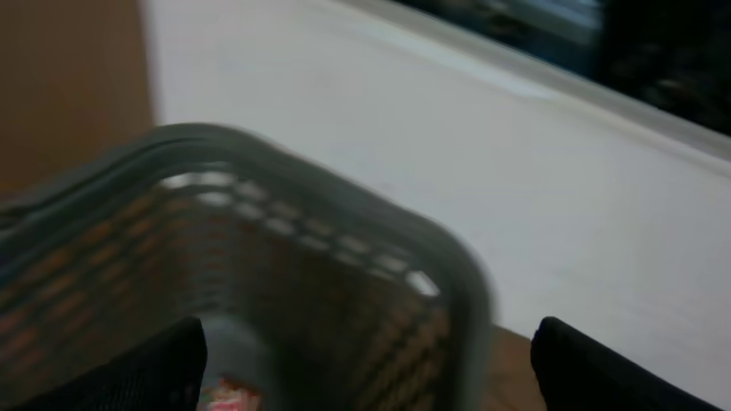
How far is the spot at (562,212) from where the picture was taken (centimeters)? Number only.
44.1
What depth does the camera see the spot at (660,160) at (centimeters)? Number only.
38.5
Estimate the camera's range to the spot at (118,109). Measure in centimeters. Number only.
51.0
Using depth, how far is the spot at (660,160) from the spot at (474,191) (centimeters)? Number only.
19.2
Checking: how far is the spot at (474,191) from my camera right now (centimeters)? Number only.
45.5
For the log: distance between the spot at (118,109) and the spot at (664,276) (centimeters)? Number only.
75.2
